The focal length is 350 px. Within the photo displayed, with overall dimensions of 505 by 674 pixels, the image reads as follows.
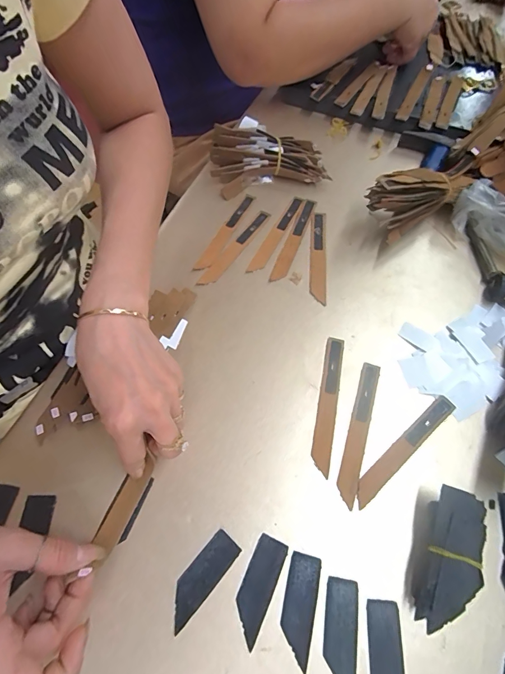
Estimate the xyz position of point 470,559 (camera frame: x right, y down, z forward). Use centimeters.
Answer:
(15.0, 15.2, 24.7)

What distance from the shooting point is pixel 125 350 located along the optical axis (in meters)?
0.253

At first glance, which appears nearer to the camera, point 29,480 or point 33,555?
point 33,555

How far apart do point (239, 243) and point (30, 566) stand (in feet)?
1.077

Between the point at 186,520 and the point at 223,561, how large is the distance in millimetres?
40

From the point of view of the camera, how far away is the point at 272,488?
29.4 centimetres

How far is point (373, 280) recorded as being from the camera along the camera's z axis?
0.384m

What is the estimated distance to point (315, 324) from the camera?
0.357 metres

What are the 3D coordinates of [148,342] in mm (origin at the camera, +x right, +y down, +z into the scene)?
(-78, 4, 266)

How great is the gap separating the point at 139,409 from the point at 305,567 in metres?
0.171

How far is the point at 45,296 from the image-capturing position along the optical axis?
0.290 metres

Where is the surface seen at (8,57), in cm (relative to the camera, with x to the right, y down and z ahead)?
(-12.4, -14.3, 17.7)

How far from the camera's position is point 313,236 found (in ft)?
1.327

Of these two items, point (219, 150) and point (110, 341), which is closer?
point (110, 341)

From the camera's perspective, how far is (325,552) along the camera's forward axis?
0.275 meters

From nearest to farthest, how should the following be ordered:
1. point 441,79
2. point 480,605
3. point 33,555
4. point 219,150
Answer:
1. point 33,555
2. point 480,605
3. point 219,150
4. point 441,79

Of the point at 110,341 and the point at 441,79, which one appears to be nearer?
the point at 110,341

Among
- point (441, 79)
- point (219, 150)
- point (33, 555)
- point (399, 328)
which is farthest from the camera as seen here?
point (441, 79)

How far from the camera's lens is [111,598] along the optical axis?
0.257 metres

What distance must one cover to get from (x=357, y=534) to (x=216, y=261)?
0.943 ft

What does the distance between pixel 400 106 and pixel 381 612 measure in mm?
560

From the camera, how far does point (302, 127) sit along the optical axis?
1.633 feet

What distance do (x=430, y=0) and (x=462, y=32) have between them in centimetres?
15.9
